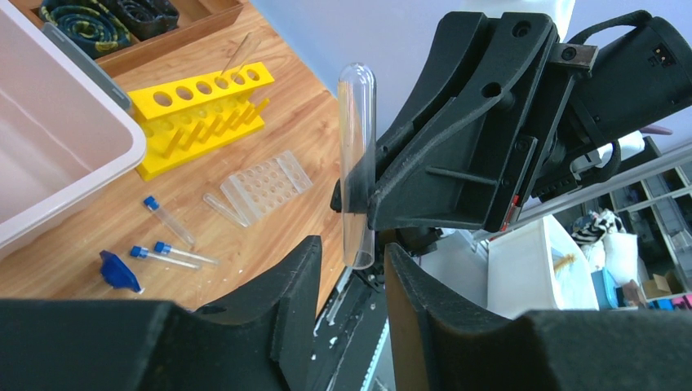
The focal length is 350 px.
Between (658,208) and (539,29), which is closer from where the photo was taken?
(539,29)

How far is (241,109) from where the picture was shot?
1.818 feet

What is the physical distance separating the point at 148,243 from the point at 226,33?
450mm

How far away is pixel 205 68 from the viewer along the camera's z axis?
1.999 feet

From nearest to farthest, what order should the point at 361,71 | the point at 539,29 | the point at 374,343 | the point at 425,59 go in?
the point at 361,71
the point at 539,29
the point at 374,343
the point at 425,59

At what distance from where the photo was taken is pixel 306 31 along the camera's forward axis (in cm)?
83.5

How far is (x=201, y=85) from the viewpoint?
1.584 ft

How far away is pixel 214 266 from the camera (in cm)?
47.7

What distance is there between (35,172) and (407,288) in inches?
18.68

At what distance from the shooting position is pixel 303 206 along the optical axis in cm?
62.8

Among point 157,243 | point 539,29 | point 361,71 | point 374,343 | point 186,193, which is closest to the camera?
point 361,71

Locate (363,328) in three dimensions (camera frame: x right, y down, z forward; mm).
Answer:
(19, 219, 594)

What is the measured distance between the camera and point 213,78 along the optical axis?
0.494 metres

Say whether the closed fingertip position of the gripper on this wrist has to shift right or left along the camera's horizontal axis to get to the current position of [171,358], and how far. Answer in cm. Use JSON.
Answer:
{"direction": "left", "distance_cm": 1.7}

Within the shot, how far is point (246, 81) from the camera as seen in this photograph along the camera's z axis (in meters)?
0.532

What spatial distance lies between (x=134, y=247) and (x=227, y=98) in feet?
0.773

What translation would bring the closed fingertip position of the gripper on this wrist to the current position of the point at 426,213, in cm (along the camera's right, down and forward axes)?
(3.4, -1.2, 0.9)

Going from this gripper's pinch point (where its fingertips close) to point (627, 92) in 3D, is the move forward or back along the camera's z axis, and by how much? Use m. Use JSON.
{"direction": "forward", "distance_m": 0.049}

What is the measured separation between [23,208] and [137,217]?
106mm

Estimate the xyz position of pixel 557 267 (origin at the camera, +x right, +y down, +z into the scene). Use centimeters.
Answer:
(53.4, 17.8, 90.8)

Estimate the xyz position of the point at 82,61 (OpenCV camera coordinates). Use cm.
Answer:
(-26.9, -13.8, 34.7)

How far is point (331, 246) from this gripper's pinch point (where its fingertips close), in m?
0.485

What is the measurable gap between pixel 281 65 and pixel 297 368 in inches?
29.63

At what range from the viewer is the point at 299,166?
62.0 cm

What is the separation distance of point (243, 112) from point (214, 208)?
0.162m

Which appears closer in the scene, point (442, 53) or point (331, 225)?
point (442, 53)

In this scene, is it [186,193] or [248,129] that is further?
[248,129]
